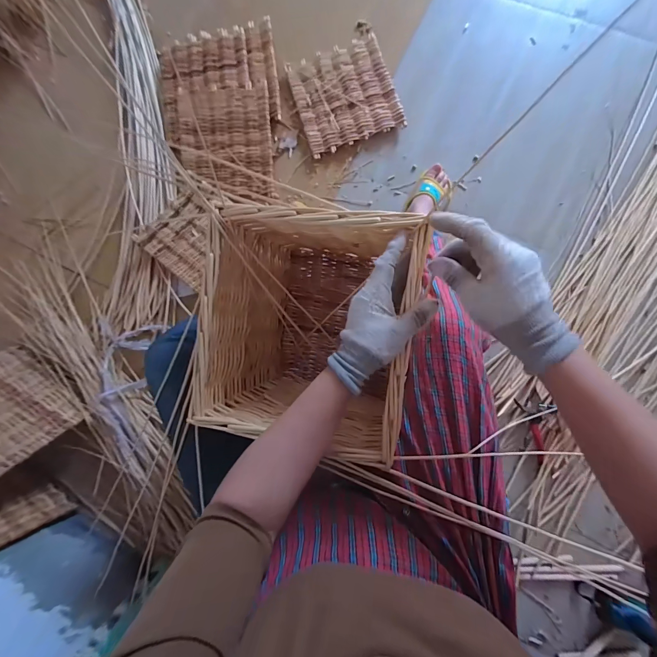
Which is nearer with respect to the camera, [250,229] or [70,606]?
[250,229]

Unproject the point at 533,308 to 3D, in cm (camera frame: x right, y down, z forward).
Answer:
(19.0, -1.9, 29.7)

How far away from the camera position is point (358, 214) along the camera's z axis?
38.4 cm

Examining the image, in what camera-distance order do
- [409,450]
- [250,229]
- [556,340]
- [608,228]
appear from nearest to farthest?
[556,340]
[409,450]
[250,229]
[608,228]

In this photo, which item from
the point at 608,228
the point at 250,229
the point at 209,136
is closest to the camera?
the point at 250,229

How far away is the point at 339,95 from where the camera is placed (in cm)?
87.2

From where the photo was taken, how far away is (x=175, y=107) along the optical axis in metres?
0.888

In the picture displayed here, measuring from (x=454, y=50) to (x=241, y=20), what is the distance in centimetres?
59.7

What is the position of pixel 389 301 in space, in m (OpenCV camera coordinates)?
(0.070, -0.031, 0.372)

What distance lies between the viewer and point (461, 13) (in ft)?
2.794

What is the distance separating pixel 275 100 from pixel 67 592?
4.195 ft

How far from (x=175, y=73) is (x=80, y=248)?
560 millimetres

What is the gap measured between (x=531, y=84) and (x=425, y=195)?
433mm

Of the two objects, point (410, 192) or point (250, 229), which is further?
point (410, 192)

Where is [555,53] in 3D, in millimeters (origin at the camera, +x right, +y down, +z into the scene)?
(583, -708, 826)

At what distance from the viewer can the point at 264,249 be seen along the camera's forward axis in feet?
1.903

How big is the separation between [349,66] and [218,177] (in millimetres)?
468

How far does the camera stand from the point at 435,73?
33.59 inches

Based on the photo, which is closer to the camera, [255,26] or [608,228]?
[608,228]

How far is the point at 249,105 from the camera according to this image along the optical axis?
0.867m

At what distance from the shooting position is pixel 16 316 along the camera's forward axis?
869 millimetres

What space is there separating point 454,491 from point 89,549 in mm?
859

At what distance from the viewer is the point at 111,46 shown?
3.083 ft
